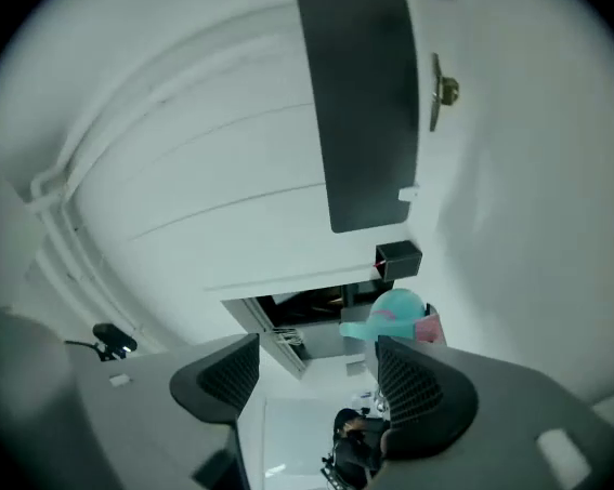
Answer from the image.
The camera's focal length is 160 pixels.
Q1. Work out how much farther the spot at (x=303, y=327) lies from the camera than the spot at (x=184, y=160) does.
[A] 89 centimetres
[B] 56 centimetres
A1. [A]

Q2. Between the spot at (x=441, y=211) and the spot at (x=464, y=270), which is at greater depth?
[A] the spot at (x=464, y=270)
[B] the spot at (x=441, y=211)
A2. [B]

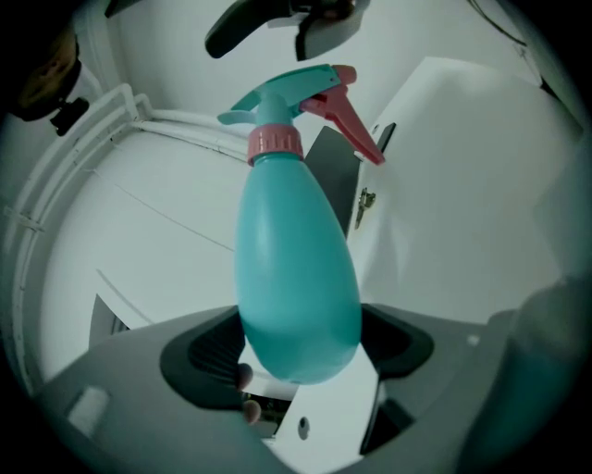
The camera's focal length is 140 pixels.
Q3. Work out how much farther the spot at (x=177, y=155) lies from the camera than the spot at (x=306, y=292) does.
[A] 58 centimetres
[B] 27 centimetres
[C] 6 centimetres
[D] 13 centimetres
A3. [A]

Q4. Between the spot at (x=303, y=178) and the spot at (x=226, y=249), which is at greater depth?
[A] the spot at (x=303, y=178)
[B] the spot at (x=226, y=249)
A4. [B]

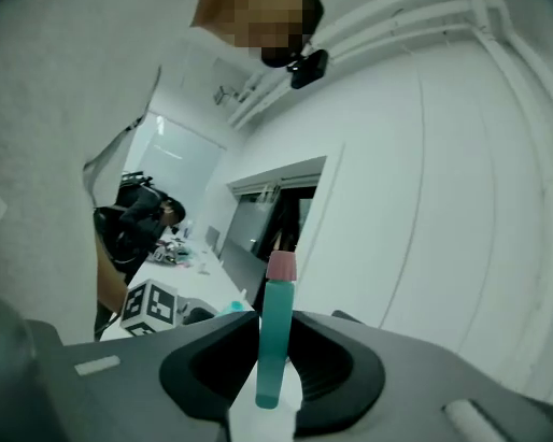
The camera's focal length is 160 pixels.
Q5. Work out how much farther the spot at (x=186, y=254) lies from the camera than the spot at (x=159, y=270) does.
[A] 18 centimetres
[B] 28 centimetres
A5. [B]

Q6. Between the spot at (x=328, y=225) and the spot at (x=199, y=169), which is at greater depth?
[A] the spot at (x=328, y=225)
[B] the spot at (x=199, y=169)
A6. [B]

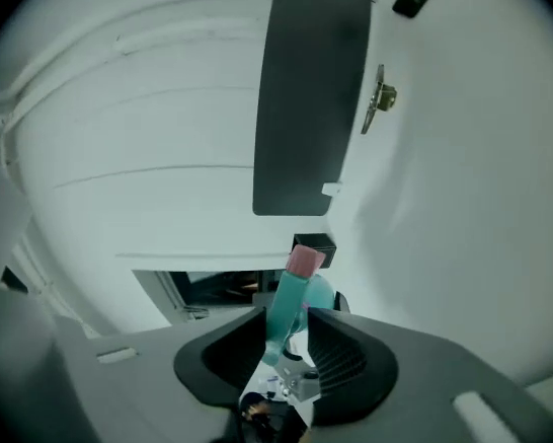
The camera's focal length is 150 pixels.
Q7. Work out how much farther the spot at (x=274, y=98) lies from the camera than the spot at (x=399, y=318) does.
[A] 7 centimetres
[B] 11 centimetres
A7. [A]

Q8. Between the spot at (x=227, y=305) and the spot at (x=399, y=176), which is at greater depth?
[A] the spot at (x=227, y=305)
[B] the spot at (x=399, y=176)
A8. [A]

